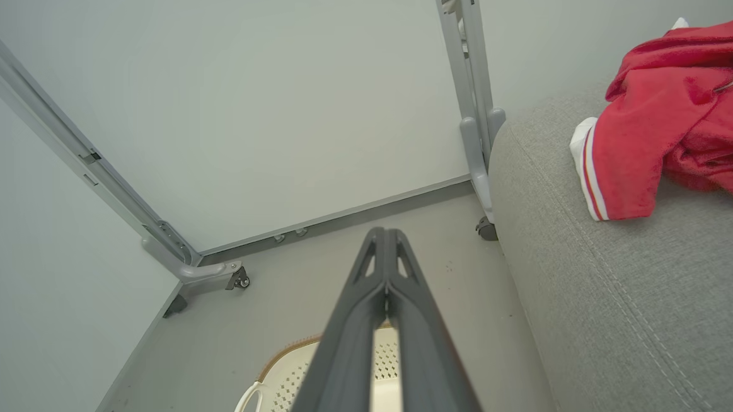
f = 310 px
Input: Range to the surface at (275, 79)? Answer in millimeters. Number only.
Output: 726
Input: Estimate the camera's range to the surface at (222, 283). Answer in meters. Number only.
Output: 1.025
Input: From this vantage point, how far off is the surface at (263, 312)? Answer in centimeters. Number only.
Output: 84.0
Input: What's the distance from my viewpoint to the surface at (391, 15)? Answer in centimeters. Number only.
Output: 63.9
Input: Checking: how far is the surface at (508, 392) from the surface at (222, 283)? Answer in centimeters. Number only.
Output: 89.1
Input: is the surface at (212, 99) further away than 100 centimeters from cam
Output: no
